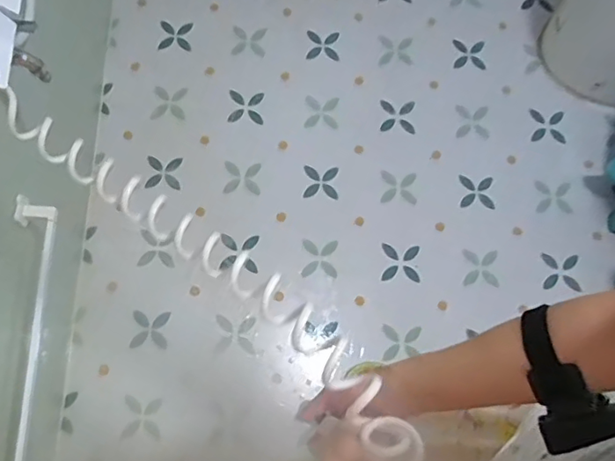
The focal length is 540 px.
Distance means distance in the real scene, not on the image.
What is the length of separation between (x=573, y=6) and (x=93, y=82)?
3.733 ft

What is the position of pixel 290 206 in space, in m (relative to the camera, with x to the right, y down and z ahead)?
(-0.050, -0.055, 1.359)

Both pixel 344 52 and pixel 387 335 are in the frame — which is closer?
pixel 387 335

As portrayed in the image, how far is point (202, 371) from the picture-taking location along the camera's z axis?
1.187 m

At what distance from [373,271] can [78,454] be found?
2.649ft

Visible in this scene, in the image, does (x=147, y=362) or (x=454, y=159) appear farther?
(x=454, y=159)

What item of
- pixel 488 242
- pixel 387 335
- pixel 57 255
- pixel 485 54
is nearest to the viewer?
pixel 57 255

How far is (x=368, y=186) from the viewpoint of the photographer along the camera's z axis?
4.627 feet

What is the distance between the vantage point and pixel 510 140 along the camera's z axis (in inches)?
59.61

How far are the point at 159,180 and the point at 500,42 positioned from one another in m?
0.966

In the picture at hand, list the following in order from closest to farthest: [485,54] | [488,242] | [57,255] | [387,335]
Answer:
[57,255] → [387,335] → [488,242] → [485,54]

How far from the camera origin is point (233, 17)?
1476mm

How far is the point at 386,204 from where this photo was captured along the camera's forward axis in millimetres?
1396

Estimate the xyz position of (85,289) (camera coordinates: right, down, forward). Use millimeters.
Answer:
(-512, 135, 1168)

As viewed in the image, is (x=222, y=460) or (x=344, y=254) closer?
(x=222, y=460)

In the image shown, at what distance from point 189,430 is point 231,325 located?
0.262 metres

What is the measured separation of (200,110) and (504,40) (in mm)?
821

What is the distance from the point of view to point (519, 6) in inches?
63.19

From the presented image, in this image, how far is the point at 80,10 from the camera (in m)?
1.365

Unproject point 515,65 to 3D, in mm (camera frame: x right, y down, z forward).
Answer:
(525, -420, 1565)

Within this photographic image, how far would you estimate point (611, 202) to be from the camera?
1467 millimetres

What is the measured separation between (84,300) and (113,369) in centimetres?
17.2

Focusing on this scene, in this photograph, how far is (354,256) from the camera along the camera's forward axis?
1338 millimetres
